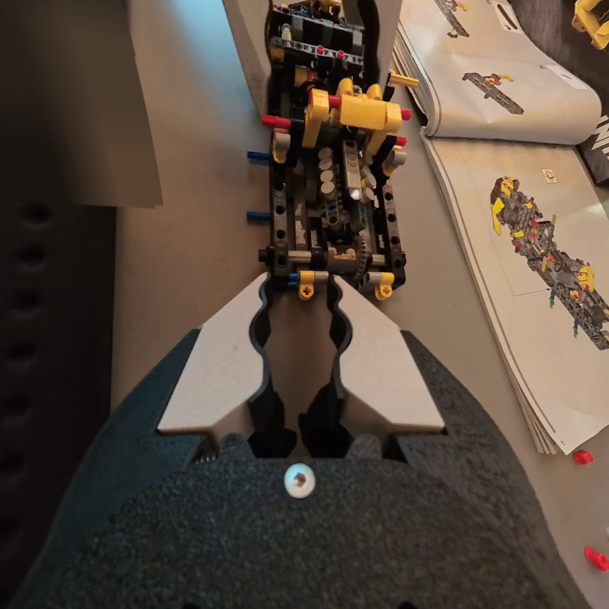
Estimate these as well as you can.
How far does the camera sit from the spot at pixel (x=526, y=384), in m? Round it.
About 0.18 metres
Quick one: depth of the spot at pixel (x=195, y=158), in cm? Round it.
About 17 centimetres
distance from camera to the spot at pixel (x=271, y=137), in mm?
About 173 millimetres
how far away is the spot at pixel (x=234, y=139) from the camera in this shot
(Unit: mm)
About 184 millimetres
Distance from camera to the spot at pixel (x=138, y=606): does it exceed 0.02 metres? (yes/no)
Yes
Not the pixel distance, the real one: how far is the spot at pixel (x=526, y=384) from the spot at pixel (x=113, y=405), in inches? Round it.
About 10 inches
